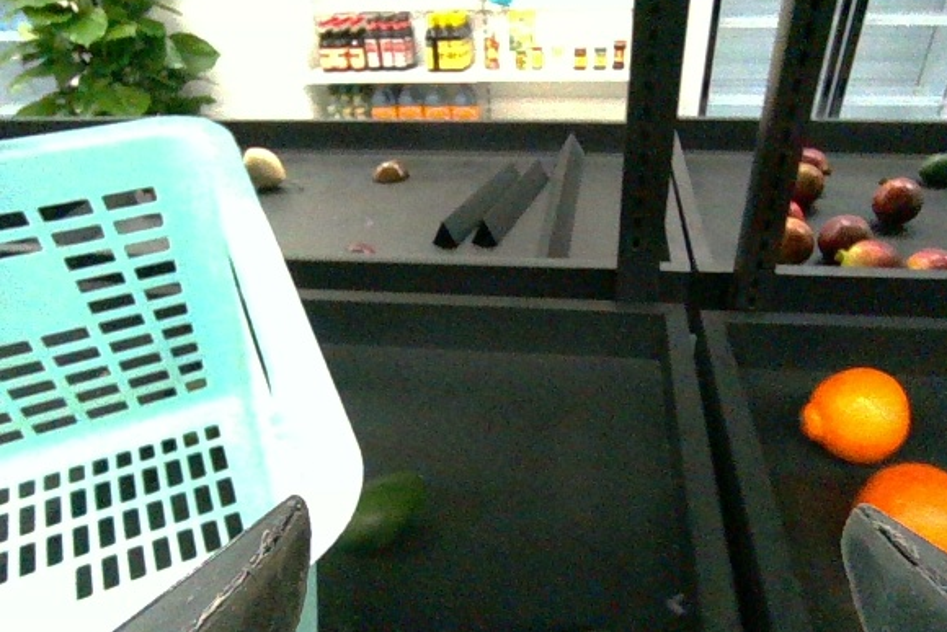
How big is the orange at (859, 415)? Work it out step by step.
Physical span ≈ 9.8 cm
Opposite edges: (834, 453), (887, 374)
Apparent span = √((887 − 834)² + (453 − 374)²) = 95 px
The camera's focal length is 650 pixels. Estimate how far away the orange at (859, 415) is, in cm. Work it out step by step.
Distance = focal length × physical span / apparent span = 650 × 9.8 / 95 = 67.1 cm
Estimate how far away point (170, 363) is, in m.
0.410
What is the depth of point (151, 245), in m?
0.360
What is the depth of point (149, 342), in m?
0.404
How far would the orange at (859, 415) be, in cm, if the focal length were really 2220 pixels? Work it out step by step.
Distance = focal length × physical span / apparent span = 2220 × 9.8 / 95 = 229.0 cm
